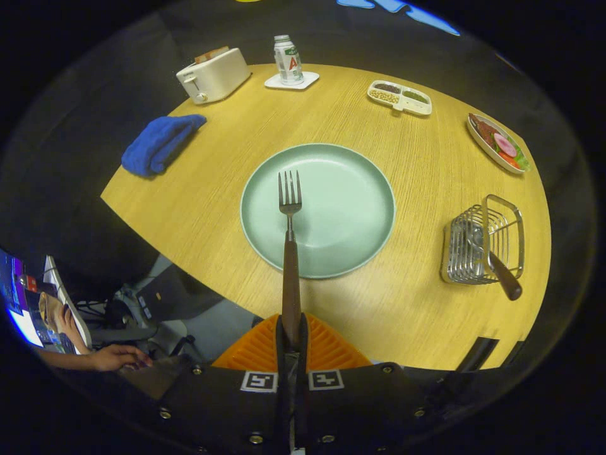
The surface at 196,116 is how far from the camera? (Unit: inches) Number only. 15.0
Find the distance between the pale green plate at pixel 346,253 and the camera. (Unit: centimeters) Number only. 25.5
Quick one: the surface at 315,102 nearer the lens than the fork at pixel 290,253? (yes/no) No.
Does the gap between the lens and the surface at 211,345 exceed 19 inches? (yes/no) Yes.
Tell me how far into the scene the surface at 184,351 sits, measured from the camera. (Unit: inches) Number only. 36.9
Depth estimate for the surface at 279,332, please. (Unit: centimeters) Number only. 11.0
